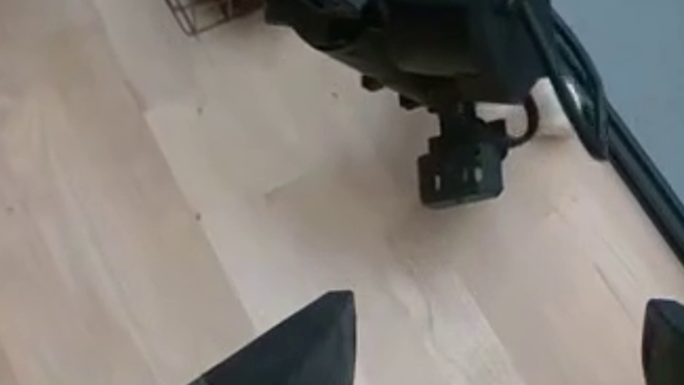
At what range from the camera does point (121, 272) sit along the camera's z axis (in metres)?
0.484

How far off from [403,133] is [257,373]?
464mm

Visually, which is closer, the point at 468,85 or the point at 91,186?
the point at 468,85

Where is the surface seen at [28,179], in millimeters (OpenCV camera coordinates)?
(-214, -9, 509)

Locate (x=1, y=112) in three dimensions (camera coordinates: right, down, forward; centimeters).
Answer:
(-24.0, -5.7, 52.8)

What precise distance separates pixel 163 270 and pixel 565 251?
289mm

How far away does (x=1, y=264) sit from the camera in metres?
0.485

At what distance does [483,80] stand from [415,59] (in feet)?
0.126

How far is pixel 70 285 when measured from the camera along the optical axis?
48.0 centimetres

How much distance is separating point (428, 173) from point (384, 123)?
0.327 feet

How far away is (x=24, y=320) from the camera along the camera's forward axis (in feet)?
1.545

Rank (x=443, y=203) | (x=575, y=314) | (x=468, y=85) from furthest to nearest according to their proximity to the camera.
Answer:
(x=575, y=314) > (x=443, y=203) > (x=468, y=85)

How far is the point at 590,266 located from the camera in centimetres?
49.3

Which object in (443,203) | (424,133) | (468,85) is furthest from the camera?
(424,133)

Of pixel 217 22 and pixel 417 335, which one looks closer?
pixel 417 335

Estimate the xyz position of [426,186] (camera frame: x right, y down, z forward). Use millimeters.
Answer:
(57, -4, 447)

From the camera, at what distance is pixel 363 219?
50.3 cm

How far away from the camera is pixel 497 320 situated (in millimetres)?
477

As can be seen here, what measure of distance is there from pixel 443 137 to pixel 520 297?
135 millimetres

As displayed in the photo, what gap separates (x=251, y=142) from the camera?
0.524 m

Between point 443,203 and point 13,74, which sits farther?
point 13,74

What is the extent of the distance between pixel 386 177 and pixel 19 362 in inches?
10.63

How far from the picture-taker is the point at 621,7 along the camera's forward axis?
5.407ft
